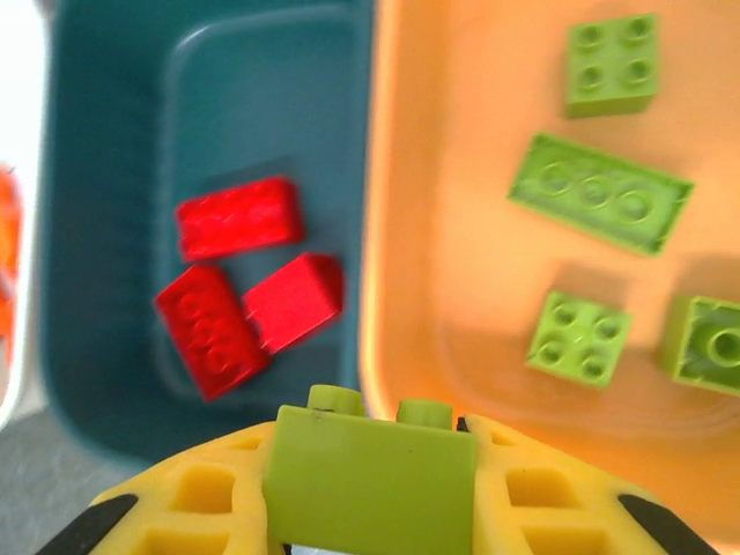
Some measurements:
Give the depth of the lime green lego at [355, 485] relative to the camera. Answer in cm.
6.4 centimetres
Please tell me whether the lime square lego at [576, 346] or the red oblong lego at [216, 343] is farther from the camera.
the red oblong lego
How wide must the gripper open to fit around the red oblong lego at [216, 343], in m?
0.039 metres
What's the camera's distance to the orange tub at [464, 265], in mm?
210 millimetres
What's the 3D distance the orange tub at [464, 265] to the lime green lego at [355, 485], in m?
0.157 metres
